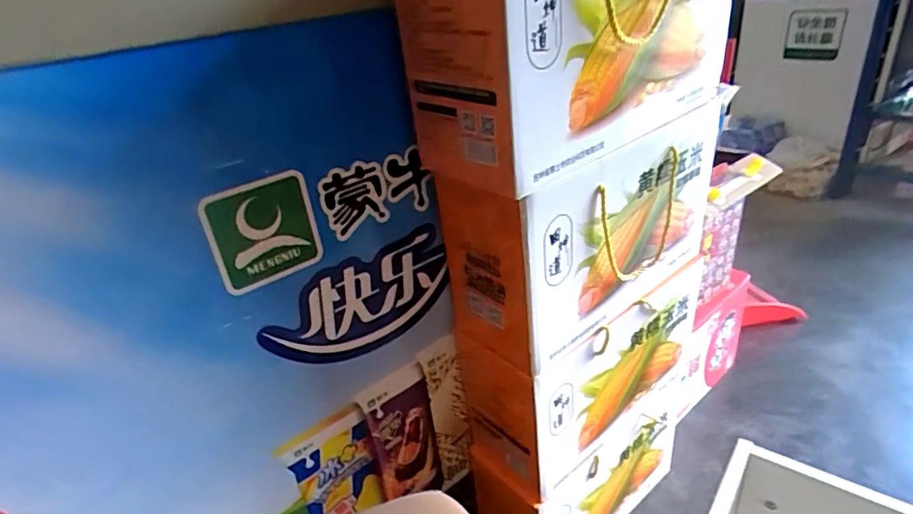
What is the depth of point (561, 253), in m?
0.573
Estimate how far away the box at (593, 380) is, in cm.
75.0
